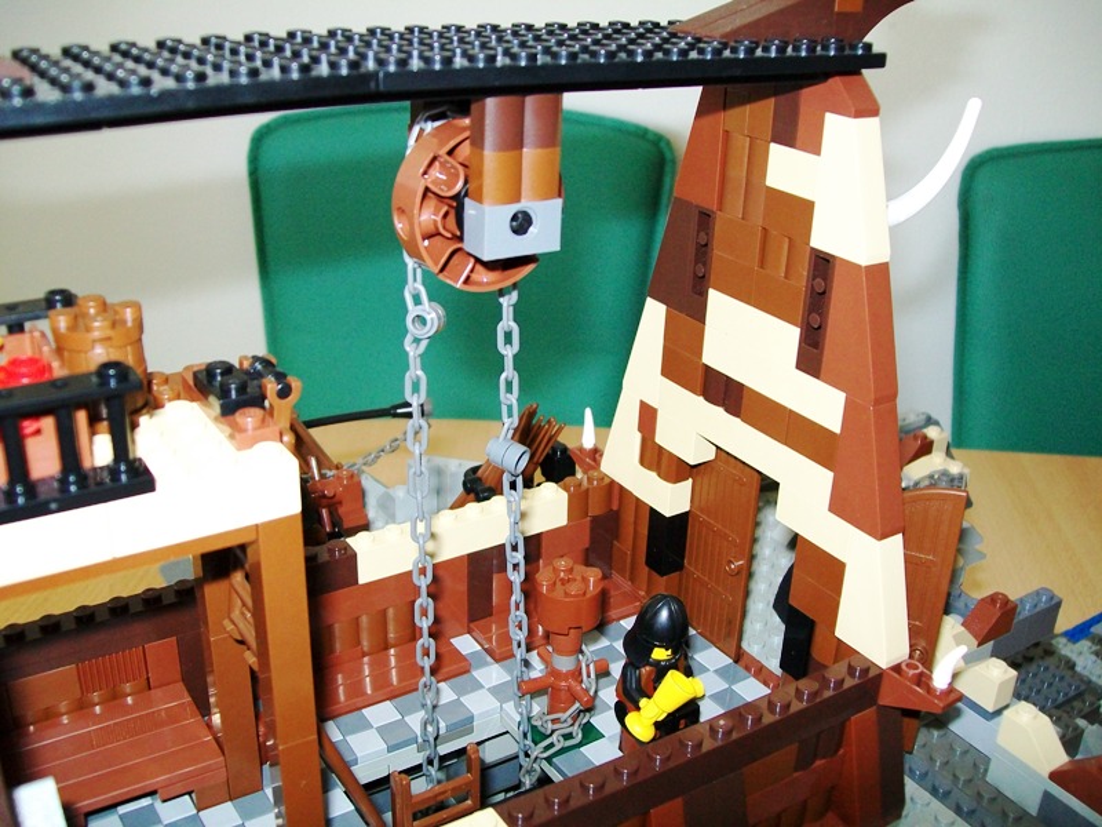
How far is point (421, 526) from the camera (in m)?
0.239
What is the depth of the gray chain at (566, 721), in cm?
28.0
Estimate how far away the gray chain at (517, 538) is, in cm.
25.9
